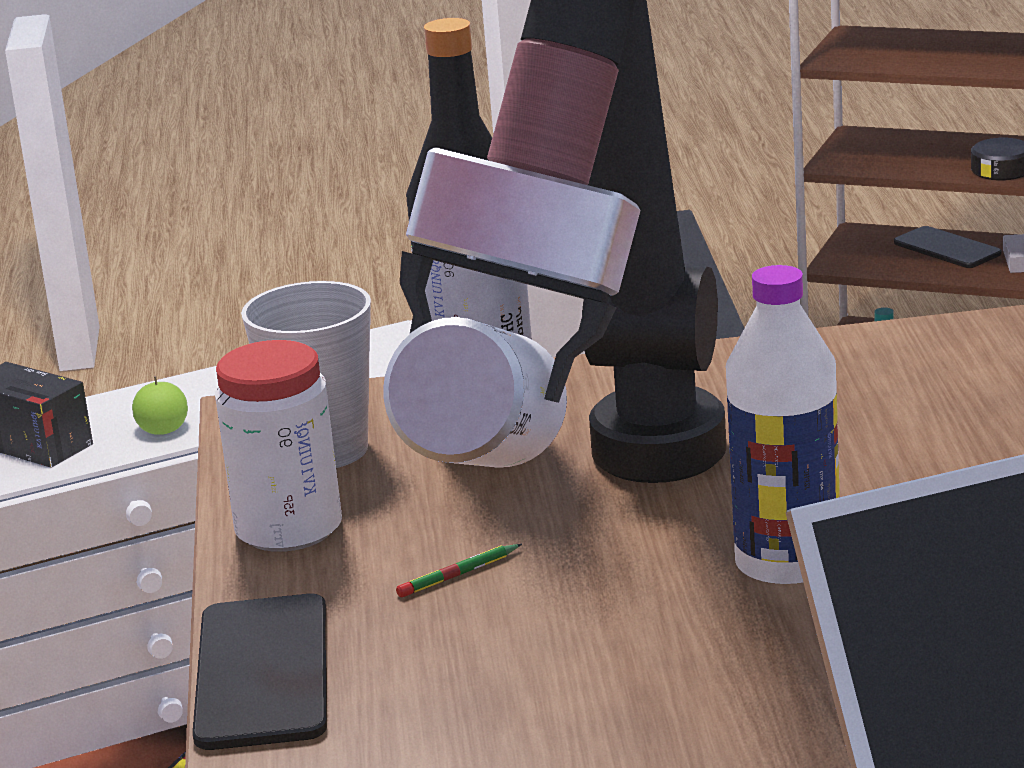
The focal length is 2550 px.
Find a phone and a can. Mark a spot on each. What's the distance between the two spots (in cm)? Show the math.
Phone: at (261, 672), depth ≈ 150.7 cm
Can: at (472, 394), depth ≈ 128.9 cm
Gap in the image plane ≈ 20.9 cm
Depth gap = 150.7 - 128.9 = 21.8 cm
Distance = sqrt(gap in the image plane^2 + depth gap^2) = sqrt(20.9^2 + 21.8^2) = 30.2 cm
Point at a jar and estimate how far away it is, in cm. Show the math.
Pixel: (277, 445)
Opposite edges: (264, 341), (290, 550)
Span in the image = sqrt((290 - 264)^2 + (550 - 341)^2) = 211 px
True span ≈ 13.7 cm
Distance from the camera = focal length * true span / span in the image = 2550 * 13.7 / 211 = 165.6 cm
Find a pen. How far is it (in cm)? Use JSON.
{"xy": [454, 570], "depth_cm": 160.5}
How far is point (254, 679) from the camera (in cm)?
150.0
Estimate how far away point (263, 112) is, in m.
5.077
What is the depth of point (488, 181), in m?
1.321
